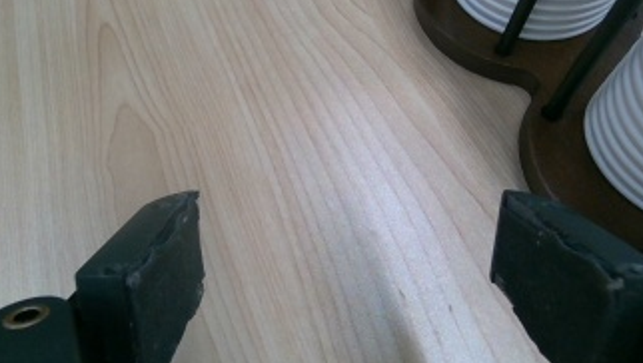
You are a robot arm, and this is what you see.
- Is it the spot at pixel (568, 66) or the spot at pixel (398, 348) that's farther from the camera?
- The spot at pixel (568, 66).
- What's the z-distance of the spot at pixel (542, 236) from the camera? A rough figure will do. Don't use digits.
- Eighty-two millimetres.
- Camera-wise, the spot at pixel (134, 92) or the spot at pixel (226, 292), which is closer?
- The spot at pixel (226, 292).
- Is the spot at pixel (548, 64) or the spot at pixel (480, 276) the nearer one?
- The spot at pixel (480, 276).
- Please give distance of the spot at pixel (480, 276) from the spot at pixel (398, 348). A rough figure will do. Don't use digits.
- Forty millimetres.
